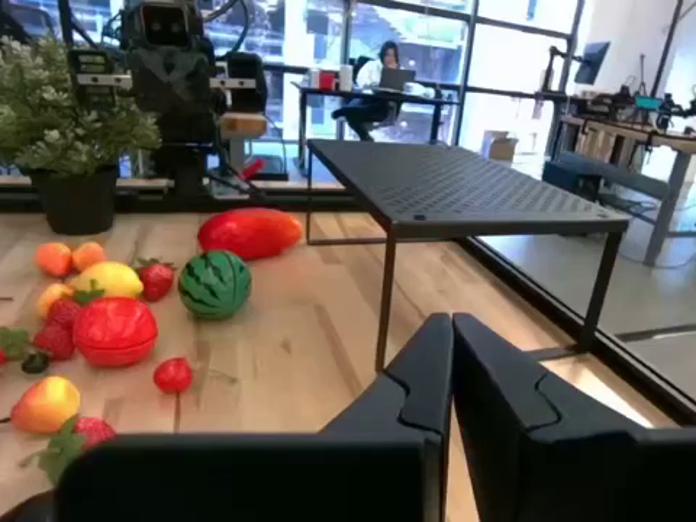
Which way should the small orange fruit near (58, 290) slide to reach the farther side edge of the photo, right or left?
right
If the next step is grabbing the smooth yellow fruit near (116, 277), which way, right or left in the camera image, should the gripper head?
left
